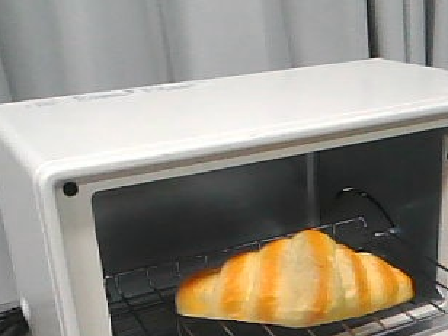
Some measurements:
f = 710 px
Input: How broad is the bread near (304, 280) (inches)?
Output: Approximately 2.3 inches
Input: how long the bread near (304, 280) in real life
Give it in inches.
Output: Approximately 5.5 inches
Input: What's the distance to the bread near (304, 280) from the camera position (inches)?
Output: Approximately 17.6 inches
